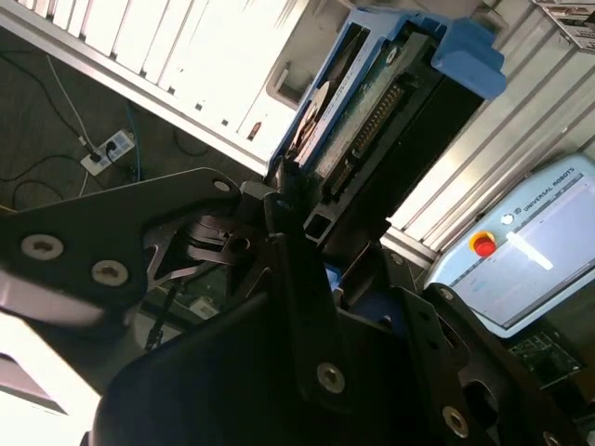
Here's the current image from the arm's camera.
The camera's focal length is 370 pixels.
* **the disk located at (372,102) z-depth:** 4.5 in
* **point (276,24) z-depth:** 17.5 in
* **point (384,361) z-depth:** 3.2 in
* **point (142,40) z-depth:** 18.0 in
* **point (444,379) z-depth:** 3.0 in
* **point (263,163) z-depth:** 21.2 in
